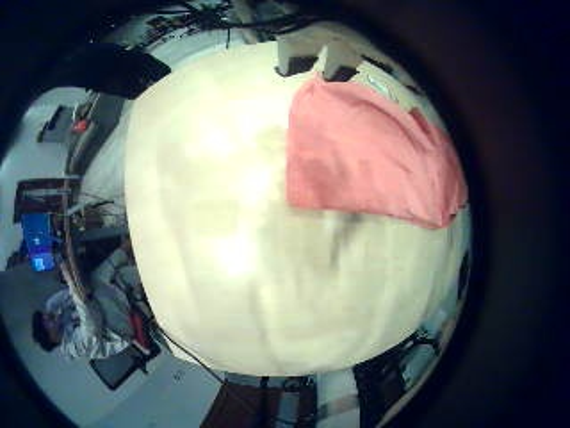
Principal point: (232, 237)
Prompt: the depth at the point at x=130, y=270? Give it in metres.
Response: Estimated at 0.826 metres.

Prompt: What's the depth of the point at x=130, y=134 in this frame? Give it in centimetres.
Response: 22.0 centimetres, roughly.

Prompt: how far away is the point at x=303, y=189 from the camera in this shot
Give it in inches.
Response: Looks like 4.7 inches.

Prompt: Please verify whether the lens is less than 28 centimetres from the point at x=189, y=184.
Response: Yes.

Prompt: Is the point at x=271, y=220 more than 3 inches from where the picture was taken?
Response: Yes.

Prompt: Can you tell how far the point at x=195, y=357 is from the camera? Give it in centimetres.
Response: Estimated at 24.5 centimetres.

